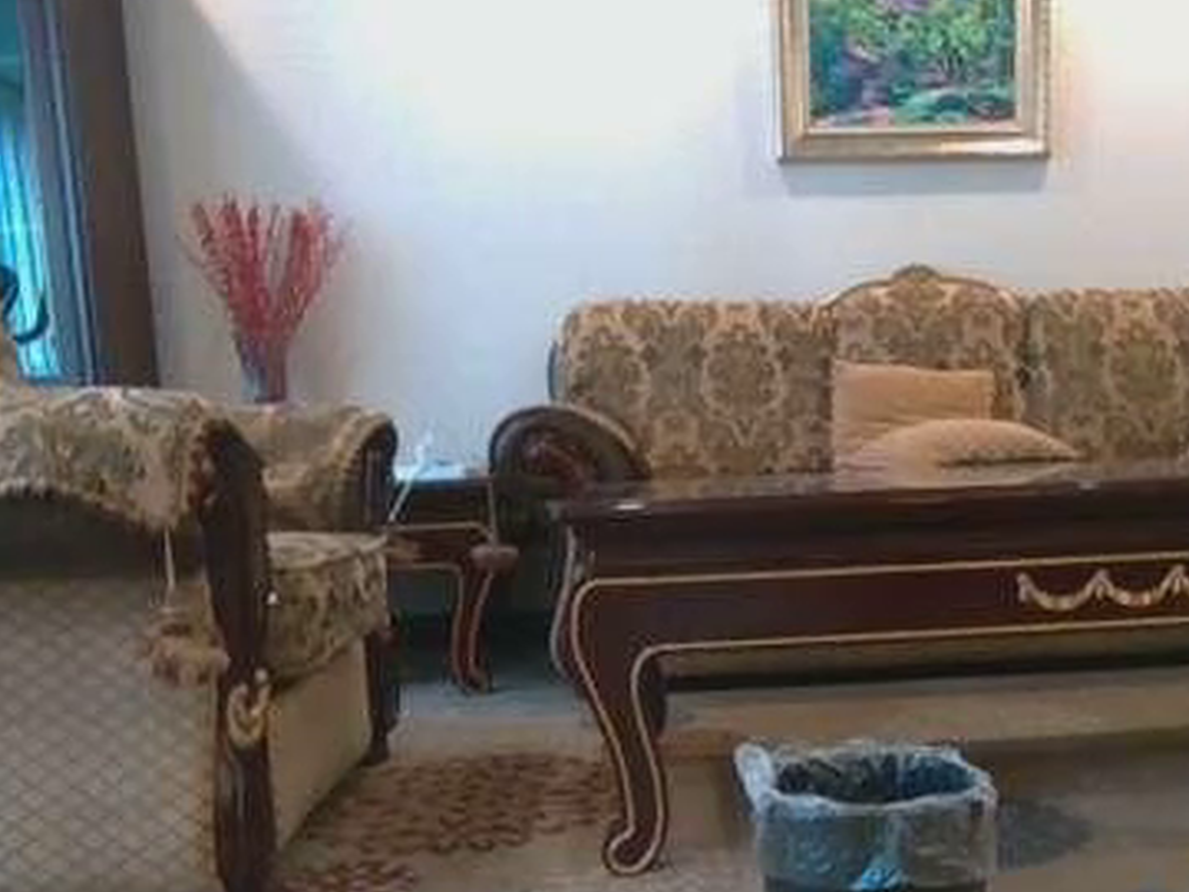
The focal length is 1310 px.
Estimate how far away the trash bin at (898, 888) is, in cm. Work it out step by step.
Physical size ≈ 20.6 cm
Edges: (764, 888), (985, 888)
Size in the image = 985 - 764 = 221 px
Distance = focal length * physical size / size in the image = 1310 * 20.6 / 221 = 122.1 cm
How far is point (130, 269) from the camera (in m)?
3.546
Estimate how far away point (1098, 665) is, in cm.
310.1
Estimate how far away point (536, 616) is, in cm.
342.1
